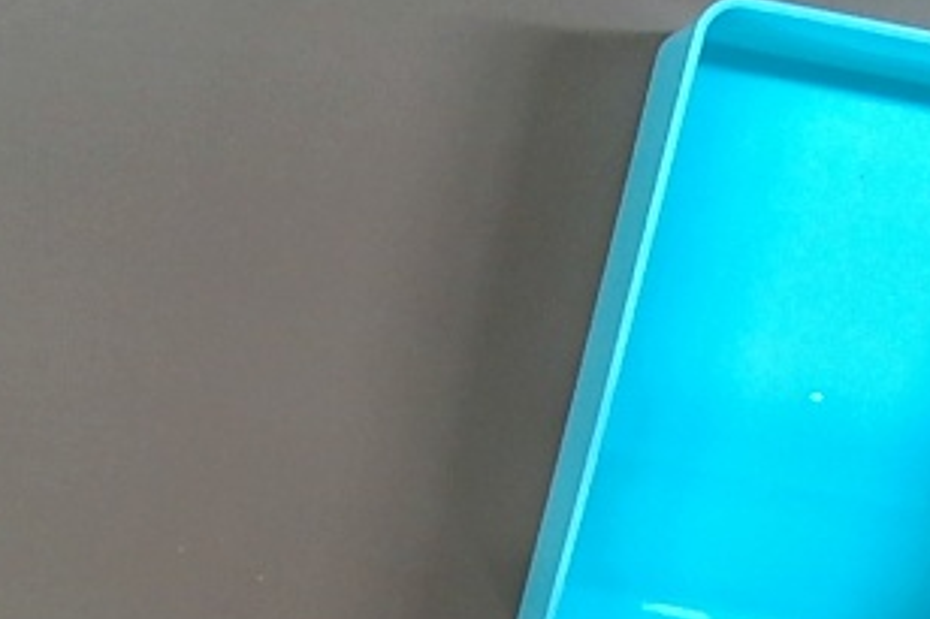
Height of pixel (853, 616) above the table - 0.00 m
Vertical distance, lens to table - 0.54 m
